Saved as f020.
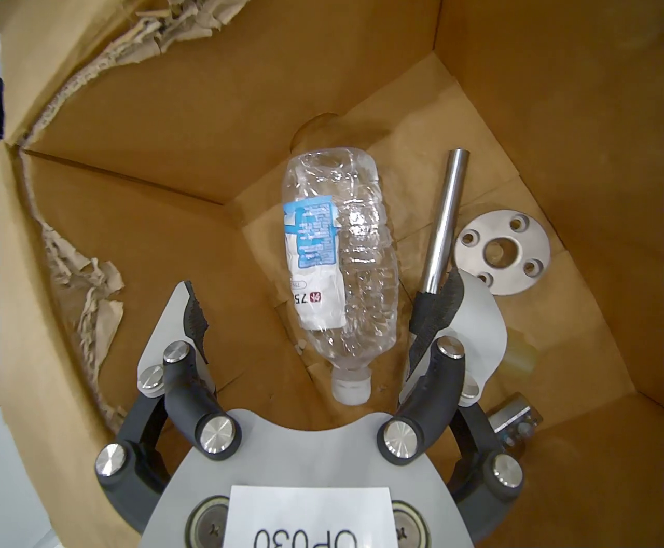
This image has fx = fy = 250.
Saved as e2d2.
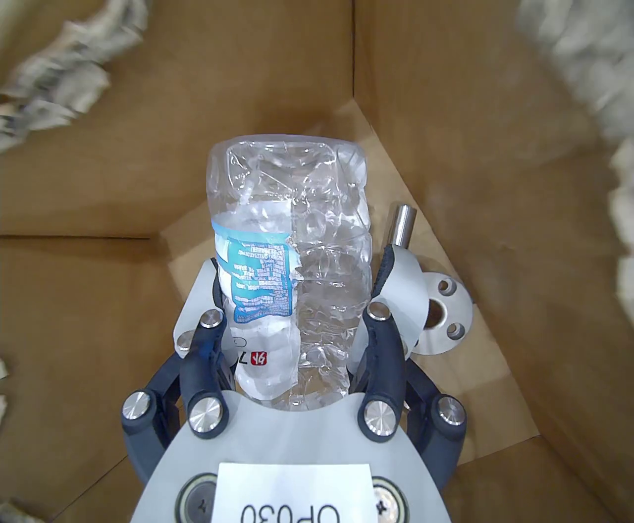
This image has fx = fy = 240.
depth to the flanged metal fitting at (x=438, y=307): 6.2 inches.
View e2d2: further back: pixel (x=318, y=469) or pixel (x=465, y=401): Pixel (x=465, y=401).
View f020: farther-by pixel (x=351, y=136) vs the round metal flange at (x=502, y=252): 1.2 inches.
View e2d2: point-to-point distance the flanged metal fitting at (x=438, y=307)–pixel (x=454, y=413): 3.6 inches.
